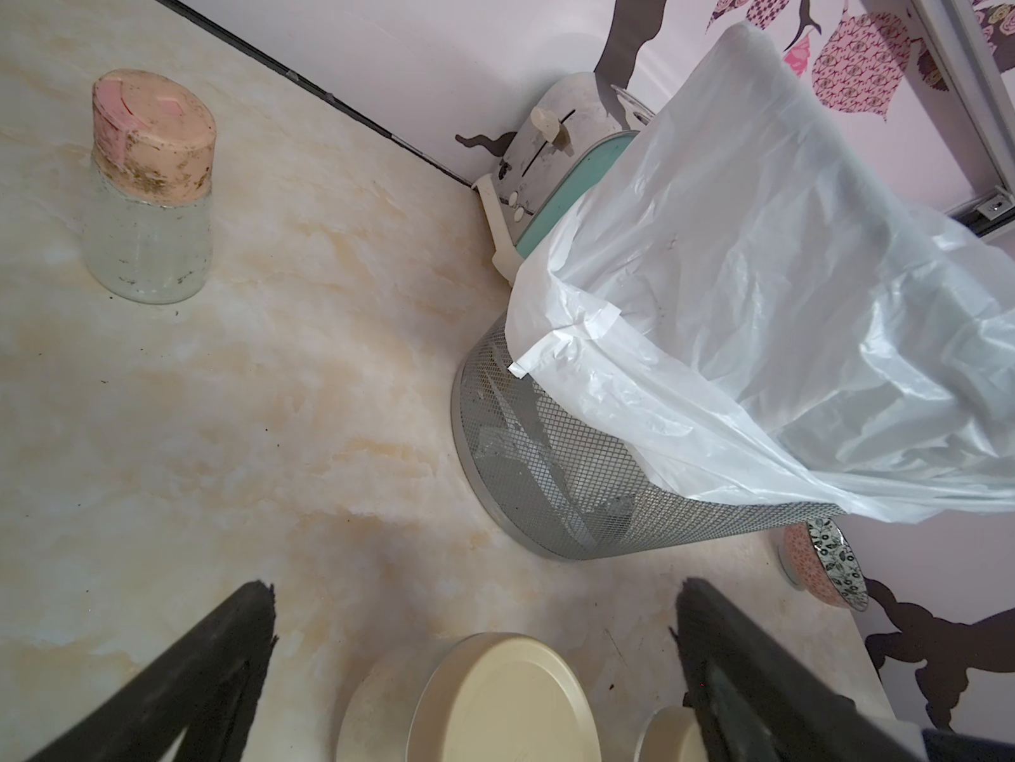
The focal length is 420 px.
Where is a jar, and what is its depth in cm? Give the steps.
Pixel: (146, 223)
Edges: (145, 302), (153, 73)
Apparent size = √((153 - 145)² + (302 - 73)²) = 229 px
Actual size ≈ 11.5 cm
Depth = focal length · actual size / apparent size = 420 · 11.5 / 229 = 21.1 cm
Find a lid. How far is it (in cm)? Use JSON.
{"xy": [502, 702], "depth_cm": 16.0}
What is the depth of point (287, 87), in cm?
41.4
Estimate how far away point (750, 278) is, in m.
0.157
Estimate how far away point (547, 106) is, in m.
0.457
